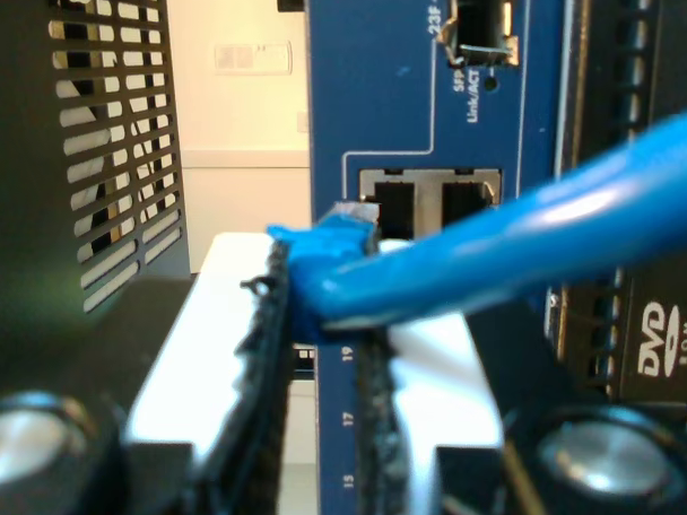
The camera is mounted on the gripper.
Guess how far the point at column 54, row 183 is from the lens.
0.338 m
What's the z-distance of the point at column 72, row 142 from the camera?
0.354 m
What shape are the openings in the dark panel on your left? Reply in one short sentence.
They are elongated slots with rounded ends.
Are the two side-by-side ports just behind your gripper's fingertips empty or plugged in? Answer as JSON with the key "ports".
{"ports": "empty"}
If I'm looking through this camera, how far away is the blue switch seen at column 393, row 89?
0.121 m
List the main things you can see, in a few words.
Gripper fingers, blue cable, blue network panel, slotted dark panel, white wall
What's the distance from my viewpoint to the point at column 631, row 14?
0.107 m
